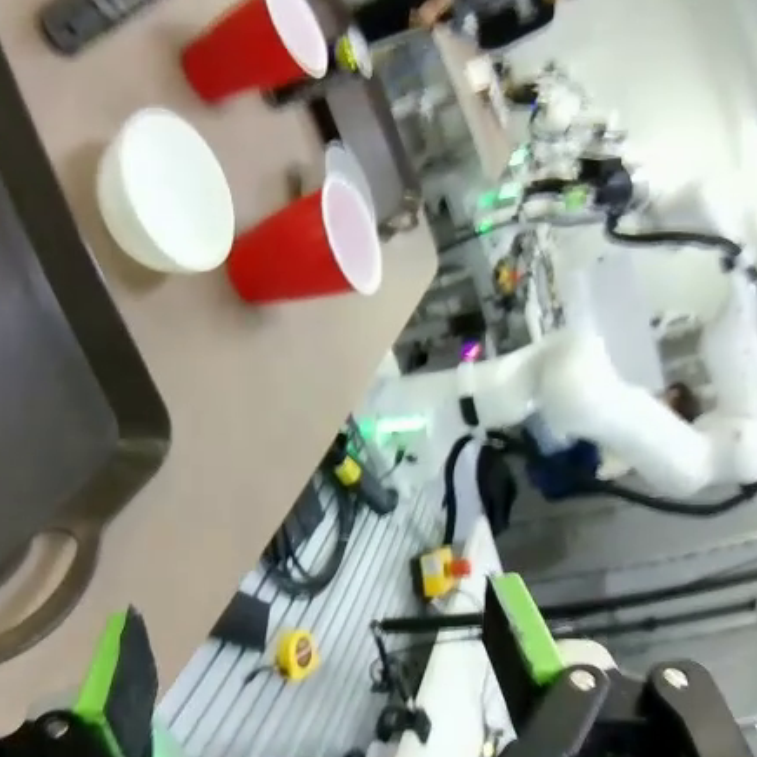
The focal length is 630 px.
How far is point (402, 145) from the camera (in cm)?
100.7
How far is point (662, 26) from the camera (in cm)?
346.8
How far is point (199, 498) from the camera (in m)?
0.435
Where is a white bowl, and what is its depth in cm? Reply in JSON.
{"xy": [166, 199], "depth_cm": 41.7}
